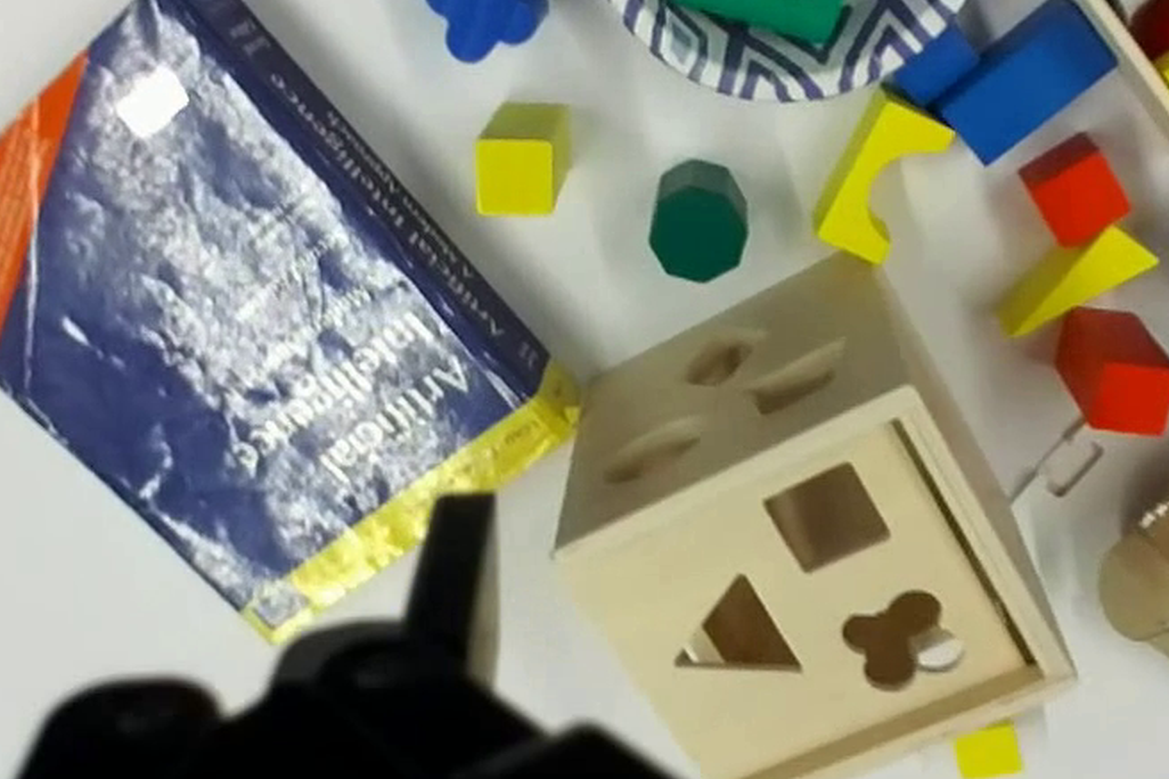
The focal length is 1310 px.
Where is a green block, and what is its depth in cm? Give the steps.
Position in the image: (699, 220)
Endpoints: (688, 281), (712, 162)
Size in pixels = √((712 - 688)² + (281 - 162)²) = 121 px
Real size ≈ 4.9 cm
Depth = focal length · real size / size in pixels = 1310 · 4.9 / 121 = 53.0 cm
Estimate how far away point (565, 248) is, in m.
0.572
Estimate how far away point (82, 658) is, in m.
0.696
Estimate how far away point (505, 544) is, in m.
0.640
